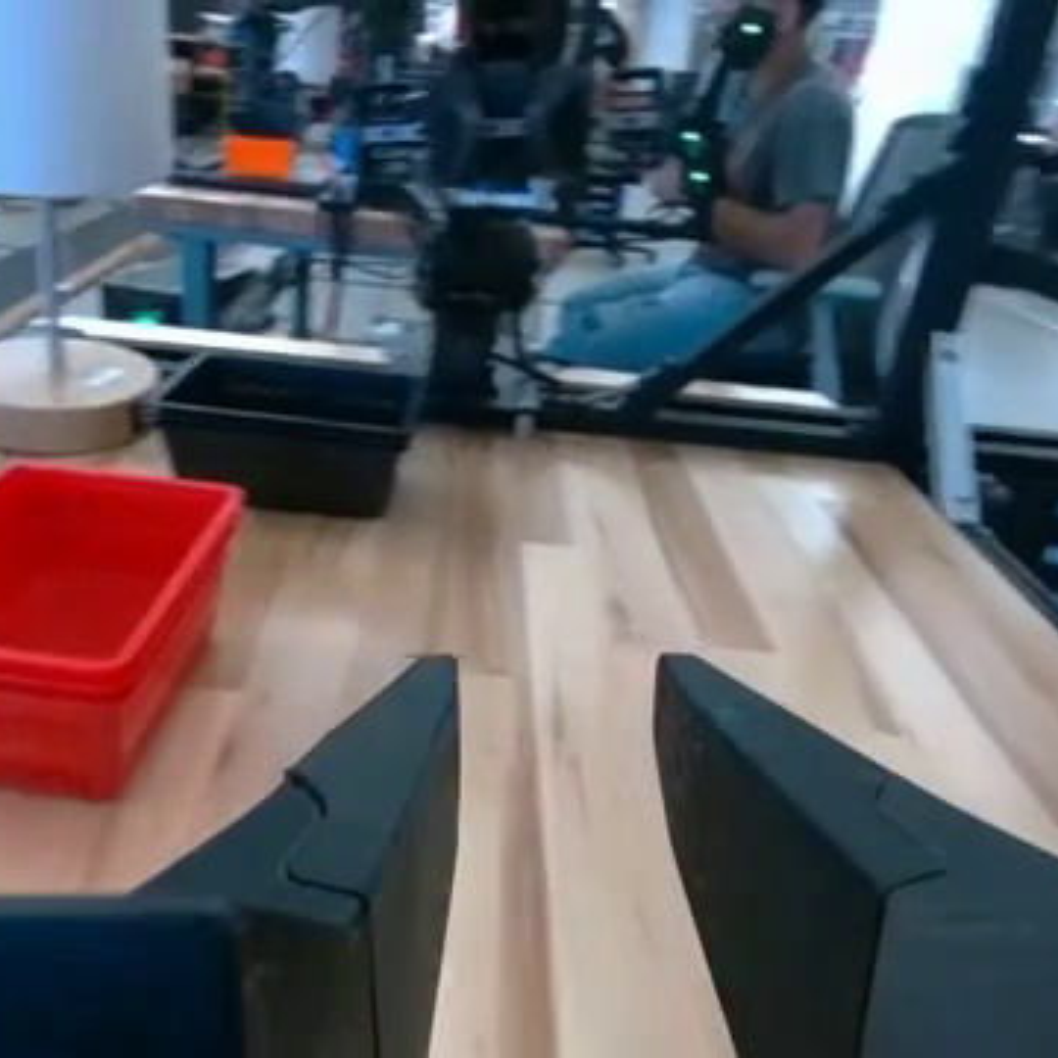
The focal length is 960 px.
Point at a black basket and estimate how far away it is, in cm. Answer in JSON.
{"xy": [295, 430], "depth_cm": 56.0}
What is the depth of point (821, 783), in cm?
7.5
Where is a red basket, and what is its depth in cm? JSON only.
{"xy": [22, 659], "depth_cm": 32.0}
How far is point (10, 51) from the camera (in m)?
0.52
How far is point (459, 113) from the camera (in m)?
0.56
